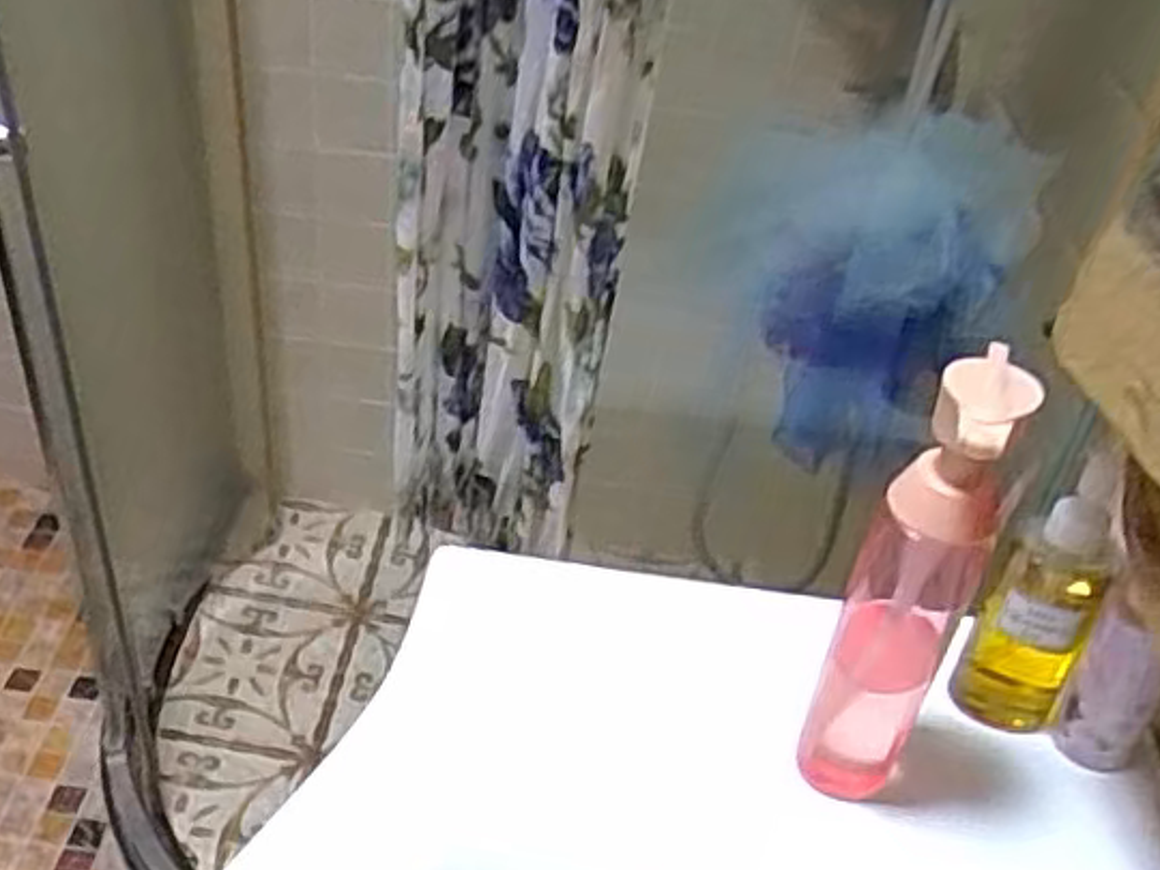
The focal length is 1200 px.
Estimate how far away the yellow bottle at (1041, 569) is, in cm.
61.5
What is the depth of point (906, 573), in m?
0.515
